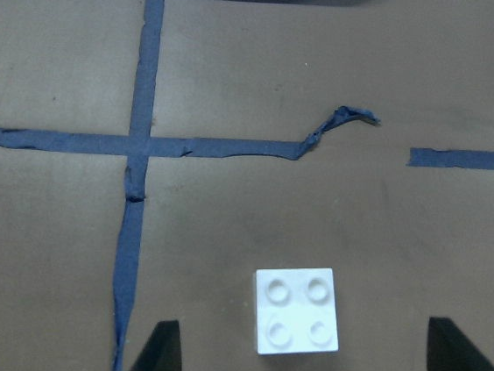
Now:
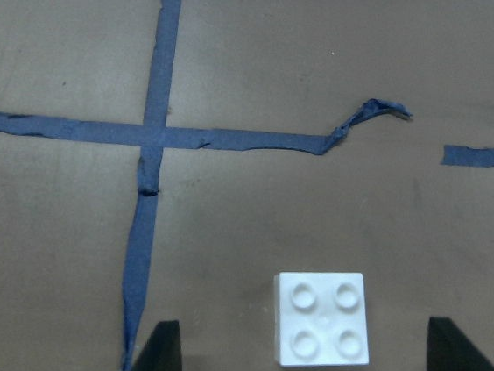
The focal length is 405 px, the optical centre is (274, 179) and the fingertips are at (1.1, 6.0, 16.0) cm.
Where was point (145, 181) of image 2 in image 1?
[132, 189]
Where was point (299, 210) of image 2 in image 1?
[276, 212]
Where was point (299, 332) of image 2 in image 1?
[274, 324]
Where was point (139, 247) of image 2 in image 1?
[128, 250]
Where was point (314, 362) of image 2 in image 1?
[288, 350]
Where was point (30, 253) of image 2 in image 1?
[26, 257]
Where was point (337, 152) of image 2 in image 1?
[311, 156]
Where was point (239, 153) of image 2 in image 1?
[219, 159]
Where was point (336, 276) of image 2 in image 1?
[308, 272]
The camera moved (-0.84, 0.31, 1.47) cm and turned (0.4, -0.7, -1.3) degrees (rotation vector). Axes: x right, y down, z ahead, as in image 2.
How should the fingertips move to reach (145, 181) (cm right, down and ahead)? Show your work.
In image 1: (132, 189)
Lens distortion: small
Corrected for the turn = (132, 189) rotated by (-0.4, 0.7, 1.3) degrees = (137, 189)
Parallax in x = 137 − 145 = -8 px, too small to triangulate
Depth by eye ≈ 17.7 cm
Right of the camera = (x − centre x) × depth / focal length = (145 − 274) × 17.7 / 405 = -5.6 cm
Down from the camera = (y − centre y) × depth / focal length = (181 − 179) × 17.7 / 405 = 0.1 cm
From the fingertips = (right, down, depth) − fingertips = (-5.6, 0.1, 17.7) − (1.1, 6.0, 16.0) = (-6.7, -5.9, 1.7) cm
Between the fingers? no
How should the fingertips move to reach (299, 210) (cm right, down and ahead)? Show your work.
In image 1: (276, 212)
Lens distortion: small
Corrected for the turn = (276, 212) rotated by (-0.4, 0.7, 1.3) degrees = (280, 215)
Parallax in x = 280 − 299 = -19 px
Pixels from centre = 280 − 274 = 6 px
Depth = (focal length × move right − pixels from centre × move ahead) / parallax = (405 × (-0.84) − 6 × 1.47) / (-19) = (-340.2 − 8.82) / (-19) = -349.02 / (-19) = 18.4 cm
Right of the camera = (x − centre x) × depth / focal length = (299 − 274) × 18.4 / 405 = 1.1 cm
Down from the camera = (y − centre y) × depth / focal length = (210 − 179) × 18.4 / 405 = 1.4 cm
From the fingertips = (right, down, depth) − fingertips = (1.1, 1.4, 18.4) − (1.1, 6.0, 16.0) = (0.0, -4.6, 2.4) cm
Between the fingers? no
